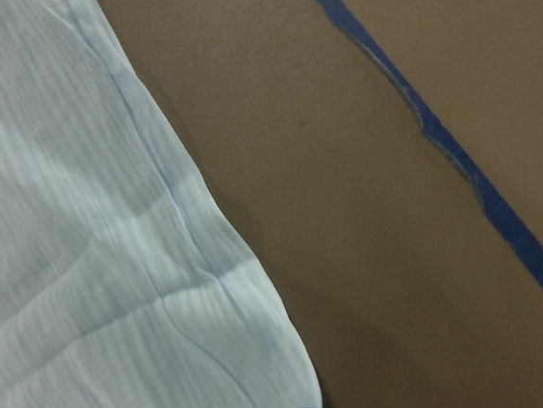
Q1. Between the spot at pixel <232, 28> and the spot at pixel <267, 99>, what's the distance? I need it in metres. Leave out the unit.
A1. 0.041

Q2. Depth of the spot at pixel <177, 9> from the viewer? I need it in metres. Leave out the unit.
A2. 0.214

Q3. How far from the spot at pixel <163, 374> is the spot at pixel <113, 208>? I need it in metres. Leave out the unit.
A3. 0.075

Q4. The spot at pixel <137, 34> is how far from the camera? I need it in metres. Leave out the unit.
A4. 0.216

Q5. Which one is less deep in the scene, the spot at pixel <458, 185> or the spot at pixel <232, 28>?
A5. spot at pixel <458, 185>

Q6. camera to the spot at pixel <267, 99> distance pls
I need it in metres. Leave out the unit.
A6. 0.198

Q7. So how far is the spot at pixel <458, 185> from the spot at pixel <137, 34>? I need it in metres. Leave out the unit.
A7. 0.166

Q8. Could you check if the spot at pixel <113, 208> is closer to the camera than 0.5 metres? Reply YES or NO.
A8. YES

